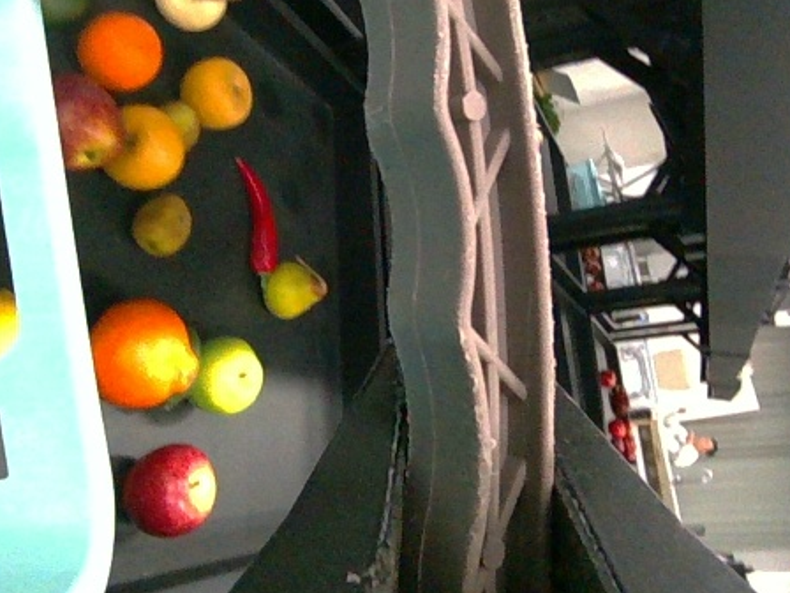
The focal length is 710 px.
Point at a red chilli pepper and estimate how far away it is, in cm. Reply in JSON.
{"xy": [267, 242], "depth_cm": 88.8}
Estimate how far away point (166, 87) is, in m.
0.790
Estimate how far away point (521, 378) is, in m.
0.074
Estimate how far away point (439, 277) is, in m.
0.069
